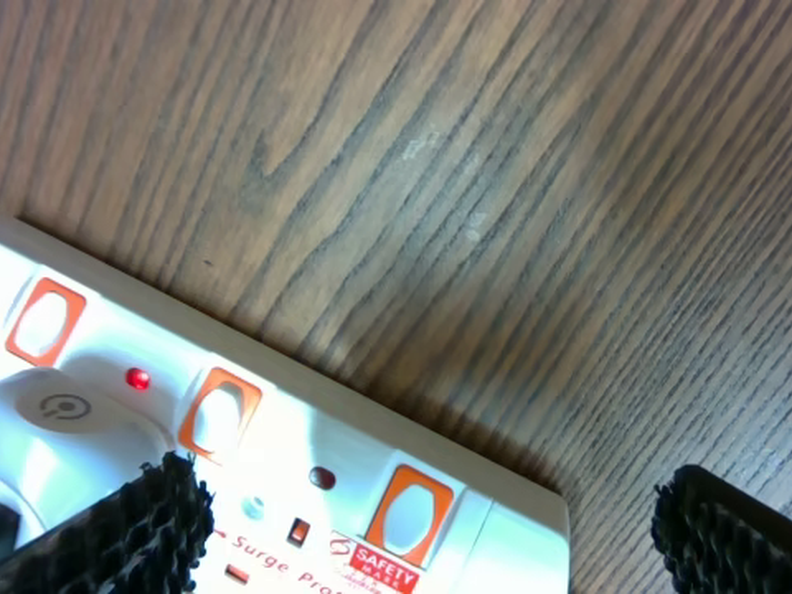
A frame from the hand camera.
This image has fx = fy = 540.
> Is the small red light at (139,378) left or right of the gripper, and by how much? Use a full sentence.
Seen from the wrist camera, the small red light at (139,378) is offset from the fingertips by 7.8 cm to the left.
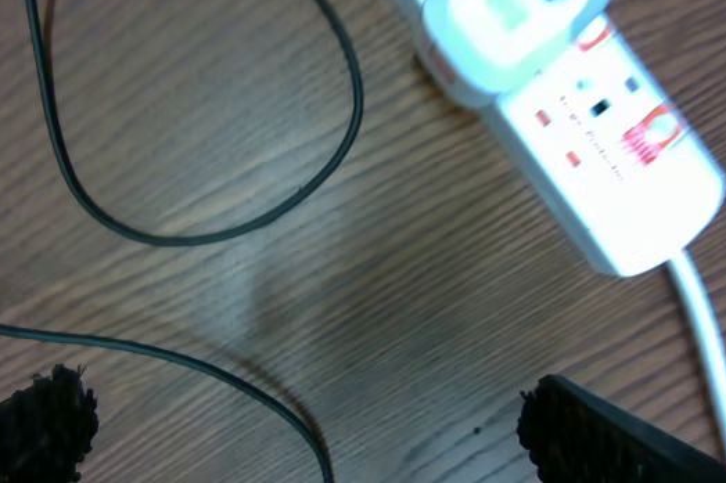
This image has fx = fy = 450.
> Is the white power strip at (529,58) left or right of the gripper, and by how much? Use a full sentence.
Seen from the wrist camera, the white power strip at (529,58) is offset from the fingertips by 7.9 cm to the right.
